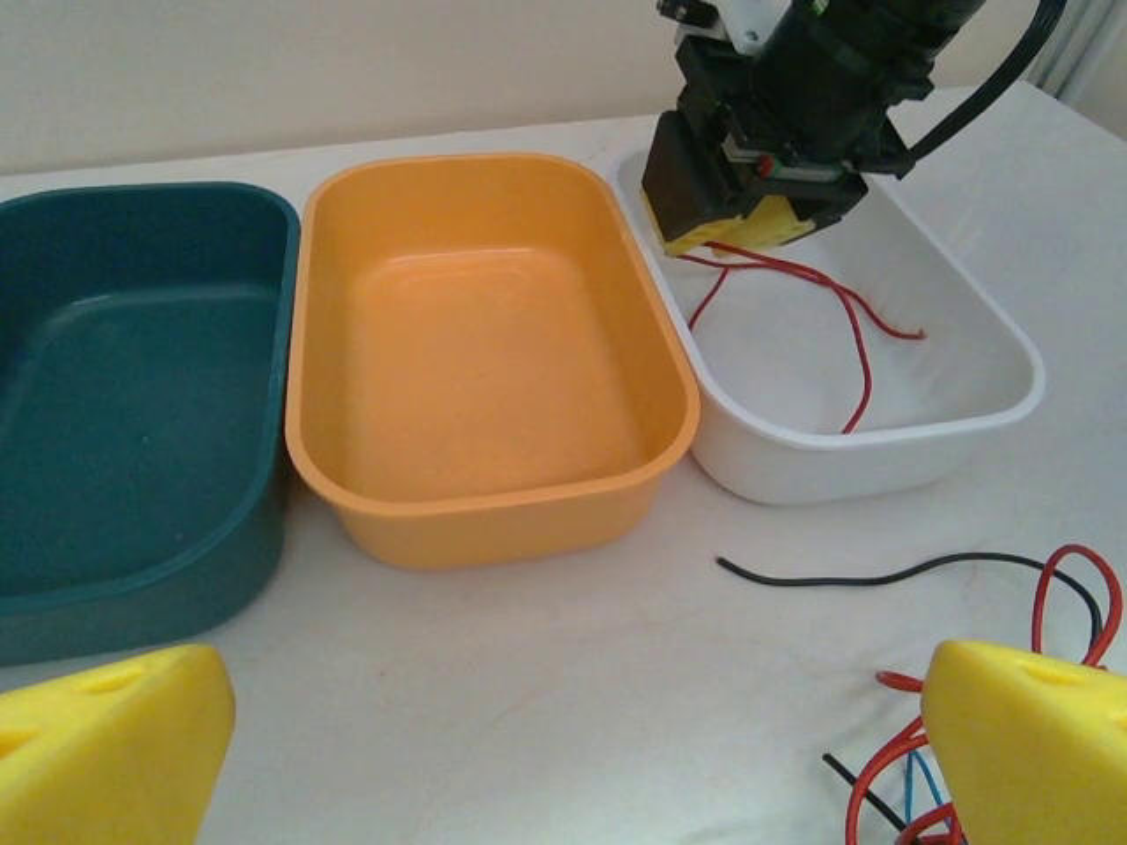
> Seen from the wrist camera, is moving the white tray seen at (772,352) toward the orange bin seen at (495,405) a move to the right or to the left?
Left
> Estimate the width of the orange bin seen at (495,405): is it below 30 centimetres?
Yes
